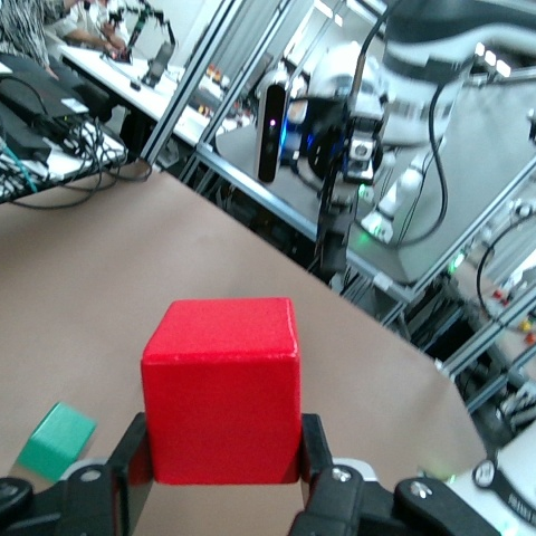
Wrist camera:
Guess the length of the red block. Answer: 0.07 m
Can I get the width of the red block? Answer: 0.05 m
